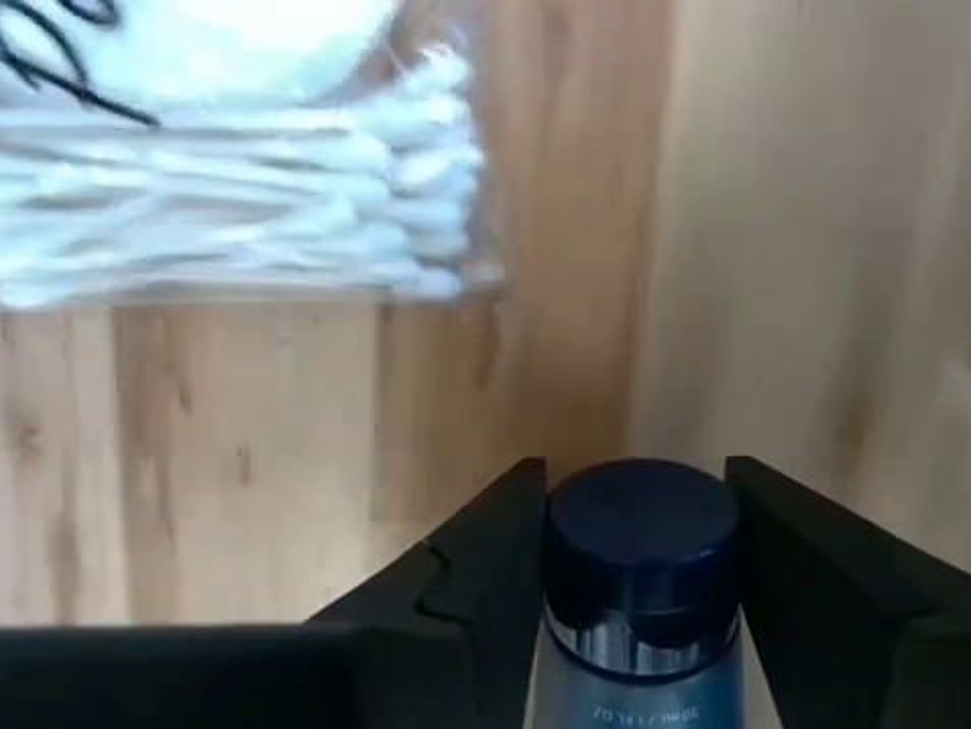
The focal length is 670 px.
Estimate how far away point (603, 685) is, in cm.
8.2
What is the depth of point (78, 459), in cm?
11.1
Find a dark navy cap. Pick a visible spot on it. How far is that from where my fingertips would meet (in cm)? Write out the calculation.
Where the fingertips would meet: pixel (649, 481), depth ≈ 10.9 cm
Dark navy cap: pixel (640, 536), depth ≈ 8.4 cm
Ahead = object depth − fingertip depth = 8.4 − 10.9 = -2.5 cm
Right of the fingertips ≈ -0.4 cm
Down from the fingertips ≈ 0.3 cm
Total distance = √(ahead² + right² + down²) = √((-2.5)² + (-0.4)² + 0.3²) = 2.5 cm
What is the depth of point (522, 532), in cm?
7.9
